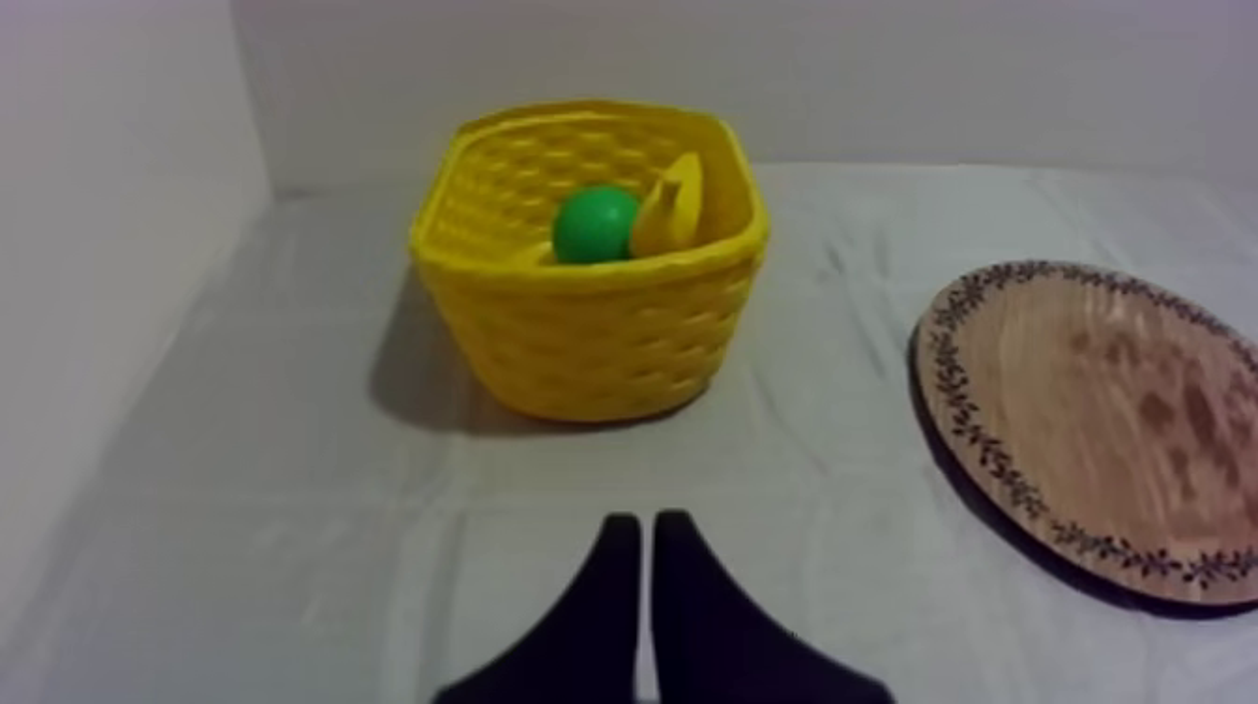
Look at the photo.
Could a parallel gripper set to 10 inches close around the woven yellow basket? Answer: yep
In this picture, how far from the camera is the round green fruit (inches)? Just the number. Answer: 18.5
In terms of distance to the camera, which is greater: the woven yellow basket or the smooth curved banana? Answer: smooth curved banana
